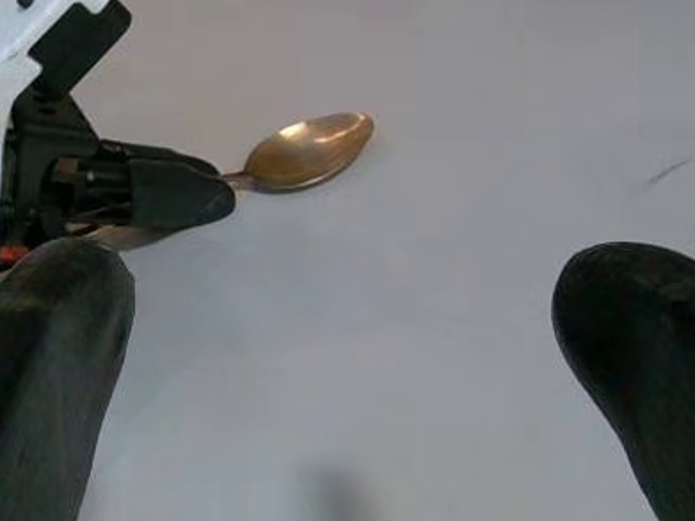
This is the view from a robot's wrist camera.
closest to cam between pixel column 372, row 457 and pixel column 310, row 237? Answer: Pixel column 372, row 457.
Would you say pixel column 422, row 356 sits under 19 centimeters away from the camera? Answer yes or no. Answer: No.
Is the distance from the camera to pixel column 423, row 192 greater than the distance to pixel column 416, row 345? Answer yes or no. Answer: Yes.
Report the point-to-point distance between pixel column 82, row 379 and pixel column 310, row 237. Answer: 21.7 centimeters.
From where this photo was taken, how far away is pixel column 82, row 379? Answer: 8.1 centimeters.
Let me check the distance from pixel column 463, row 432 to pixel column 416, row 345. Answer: 3.7 centimeters.
